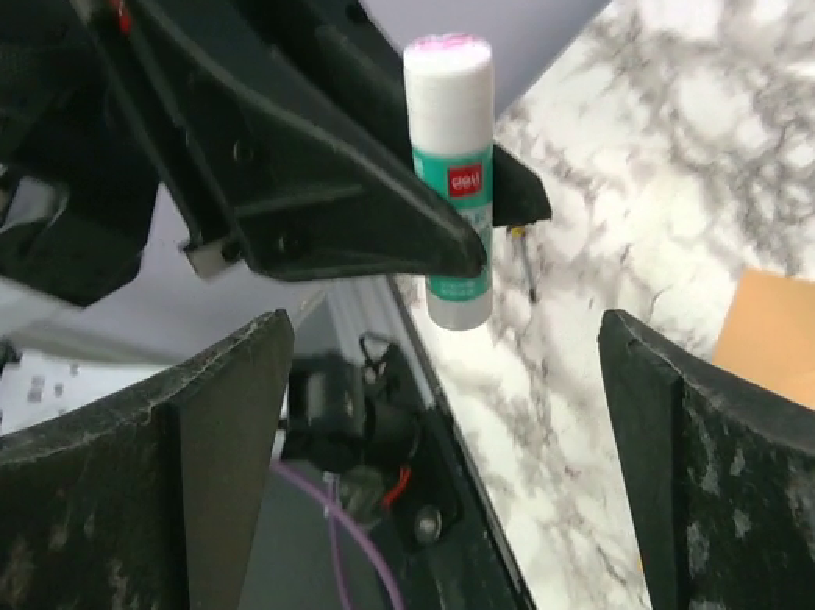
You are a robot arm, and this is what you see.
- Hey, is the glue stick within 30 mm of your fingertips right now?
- No
